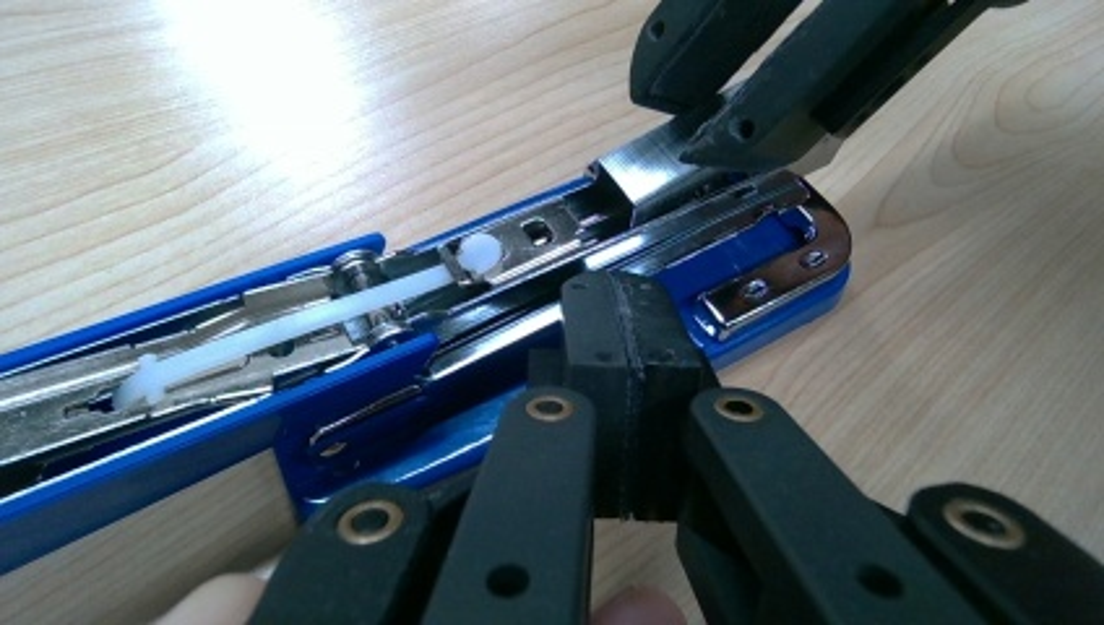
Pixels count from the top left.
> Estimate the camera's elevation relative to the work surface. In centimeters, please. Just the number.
11
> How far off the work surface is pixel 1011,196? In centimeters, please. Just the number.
0
